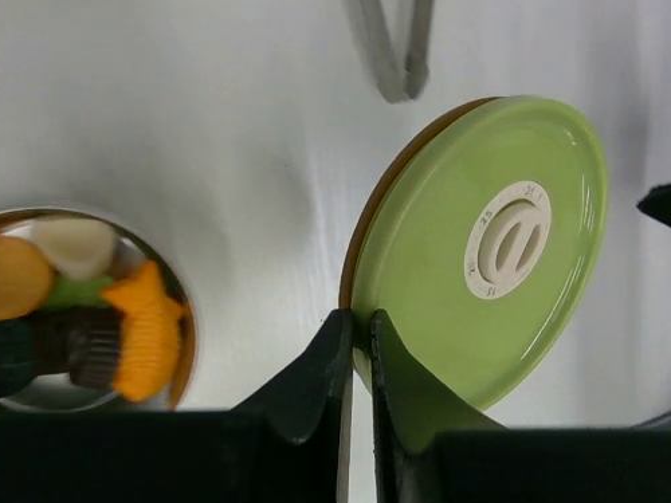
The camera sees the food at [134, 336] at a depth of 23.5 centimeters.
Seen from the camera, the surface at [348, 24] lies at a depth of 31.1 centimeters.
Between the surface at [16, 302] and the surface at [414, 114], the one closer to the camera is the surface at [16, 302].
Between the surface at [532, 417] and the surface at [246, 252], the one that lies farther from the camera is the surface at [532, 417].
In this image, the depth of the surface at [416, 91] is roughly 33.4 centimeters.
